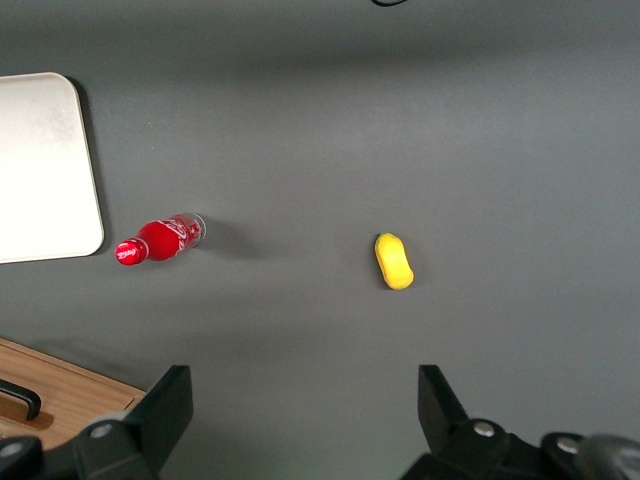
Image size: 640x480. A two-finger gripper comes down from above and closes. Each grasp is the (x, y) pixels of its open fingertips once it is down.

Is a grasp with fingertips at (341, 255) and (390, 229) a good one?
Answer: No

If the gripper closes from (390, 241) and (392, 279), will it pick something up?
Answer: No

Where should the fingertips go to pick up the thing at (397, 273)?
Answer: [[372, 267], [410, 253]]

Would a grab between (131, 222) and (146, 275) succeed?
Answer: Yes

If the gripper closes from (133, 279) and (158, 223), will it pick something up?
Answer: Yes

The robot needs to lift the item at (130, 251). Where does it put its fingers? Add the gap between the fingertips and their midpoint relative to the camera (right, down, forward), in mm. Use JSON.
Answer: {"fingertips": [[137, 226], [155, 266]], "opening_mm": 50, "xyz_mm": [-203, 7, 437]}

